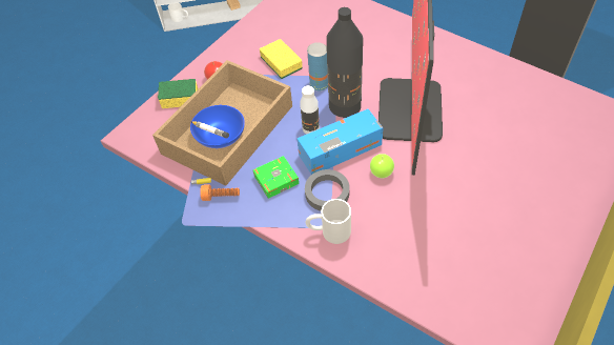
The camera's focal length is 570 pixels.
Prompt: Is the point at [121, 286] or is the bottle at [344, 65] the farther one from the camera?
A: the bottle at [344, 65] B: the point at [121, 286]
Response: B

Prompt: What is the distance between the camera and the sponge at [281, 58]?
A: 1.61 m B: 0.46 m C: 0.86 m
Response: A

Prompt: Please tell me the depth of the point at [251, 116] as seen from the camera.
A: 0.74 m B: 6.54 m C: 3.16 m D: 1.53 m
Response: D

